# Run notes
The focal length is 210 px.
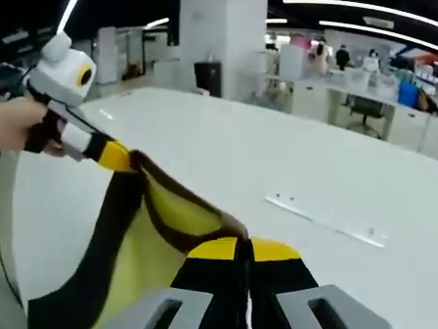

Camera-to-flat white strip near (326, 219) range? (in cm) 38.1
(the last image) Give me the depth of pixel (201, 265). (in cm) 8.7
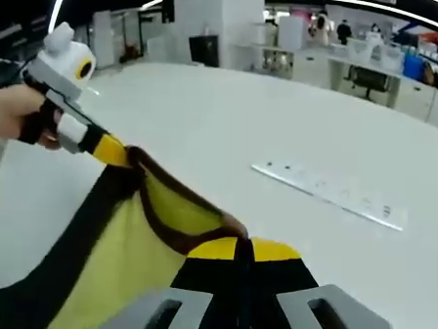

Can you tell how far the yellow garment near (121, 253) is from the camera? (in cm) 21.3
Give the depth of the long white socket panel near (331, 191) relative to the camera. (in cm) 30.9
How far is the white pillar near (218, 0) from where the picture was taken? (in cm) 208.3
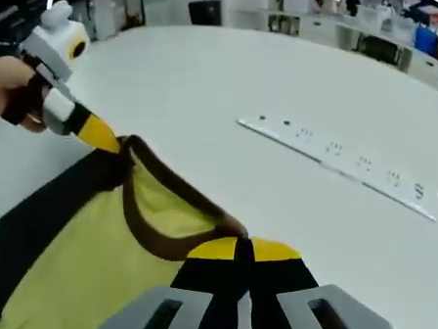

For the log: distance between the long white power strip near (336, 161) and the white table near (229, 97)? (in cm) 20.0
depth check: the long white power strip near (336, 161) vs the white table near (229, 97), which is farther white table
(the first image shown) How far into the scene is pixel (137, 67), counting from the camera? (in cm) 584.0
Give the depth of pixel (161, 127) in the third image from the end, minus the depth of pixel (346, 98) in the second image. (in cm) 18.9
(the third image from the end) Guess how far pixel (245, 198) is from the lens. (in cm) 46.4
